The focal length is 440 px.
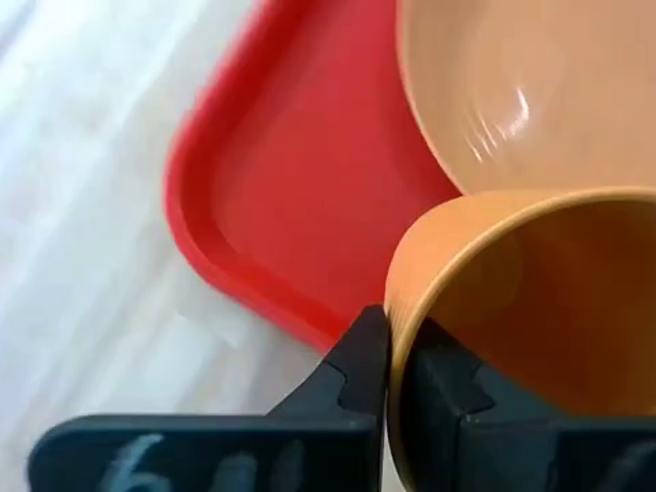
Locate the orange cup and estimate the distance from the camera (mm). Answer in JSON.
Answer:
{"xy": [569, 315], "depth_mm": 130}

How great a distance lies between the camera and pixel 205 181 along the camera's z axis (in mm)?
254

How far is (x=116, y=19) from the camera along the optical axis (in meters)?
0.276

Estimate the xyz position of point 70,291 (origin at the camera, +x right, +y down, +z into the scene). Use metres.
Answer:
(-0.151, 0.027, 0.267)

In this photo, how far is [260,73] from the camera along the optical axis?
0.831 ft

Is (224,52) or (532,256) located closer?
(532,256)

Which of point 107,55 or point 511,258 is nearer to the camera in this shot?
point 511,258

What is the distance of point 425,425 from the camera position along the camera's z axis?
0.074 meters

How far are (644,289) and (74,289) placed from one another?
0.917 feet

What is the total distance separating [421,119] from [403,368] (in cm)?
16.8

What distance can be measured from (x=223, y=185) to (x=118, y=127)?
7.5 centimetres

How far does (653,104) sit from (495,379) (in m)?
0.258

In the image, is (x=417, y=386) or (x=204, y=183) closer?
(x=417, y=386)

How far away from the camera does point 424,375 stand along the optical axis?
0.074m

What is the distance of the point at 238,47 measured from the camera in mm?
246

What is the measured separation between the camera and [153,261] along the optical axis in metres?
0.264

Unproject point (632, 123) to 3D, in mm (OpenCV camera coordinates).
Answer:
(174, -70, 242)

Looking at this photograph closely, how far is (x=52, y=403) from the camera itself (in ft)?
0.866
